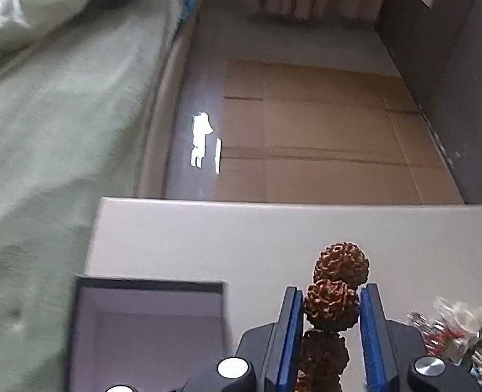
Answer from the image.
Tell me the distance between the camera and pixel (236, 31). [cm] 149.8 cm
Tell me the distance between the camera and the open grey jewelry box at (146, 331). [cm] 25.8 cm
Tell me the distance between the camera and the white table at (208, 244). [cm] 32.8 cm
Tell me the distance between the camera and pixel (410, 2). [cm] 124.9 cm
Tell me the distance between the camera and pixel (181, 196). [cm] 94.0 cm
